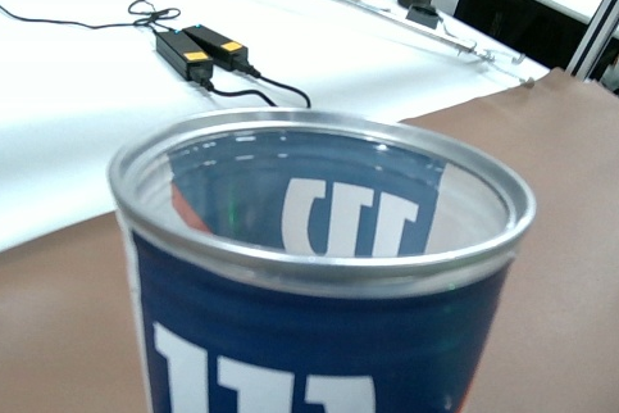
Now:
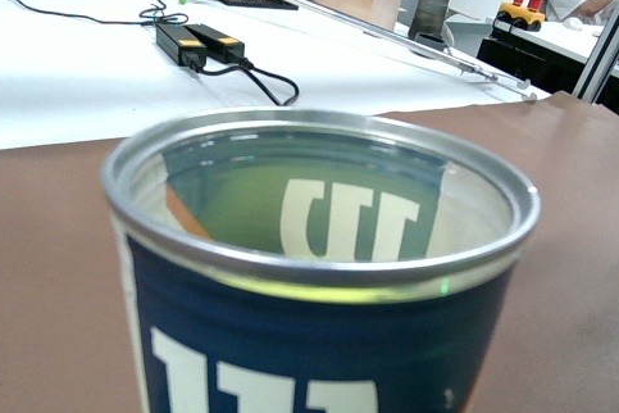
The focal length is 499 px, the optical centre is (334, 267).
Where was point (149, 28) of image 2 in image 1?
[144, 30]
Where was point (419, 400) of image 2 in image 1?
on the gripper
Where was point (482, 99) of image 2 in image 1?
[479, 84]
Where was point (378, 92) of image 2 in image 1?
[384, 92]
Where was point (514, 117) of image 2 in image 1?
[513, 107]
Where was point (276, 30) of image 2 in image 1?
[264, 10]
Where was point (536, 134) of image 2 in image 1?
[537, 128]
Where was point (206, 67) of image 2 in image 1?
[216, 83]
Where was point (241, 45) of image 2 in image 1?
[245, 50]
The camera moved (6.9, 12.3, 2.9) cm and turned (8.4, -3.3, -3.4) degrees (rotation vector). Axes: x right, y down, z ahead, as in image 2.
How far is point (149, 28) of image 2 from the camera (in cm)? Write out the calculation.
Match in image 1: (144, 30)
Lens distortion: small
Corrected for the turn = (144, 30) rotated by (-8.4, 3.3, 3.4) degrees = (197, 109)
Shift in y = 109 − 28 = 81 px
Pixels from centre = 109 − 267 = -158 px
Depth = (focal length × move down − pixels from centre × move ahead) ÷ shift = (499 × 12.3 − (-158) × 2.9) ÷ 81 = (6137.7 − (-458.2)) ÷ 81 = 6595.9 ÷ 81 = 81.4 cm
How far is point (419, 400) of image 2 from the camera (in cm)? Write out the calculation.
Match in image 1: it moves with the camera, so can't triangulate
Depth ≈ 8.4 cm
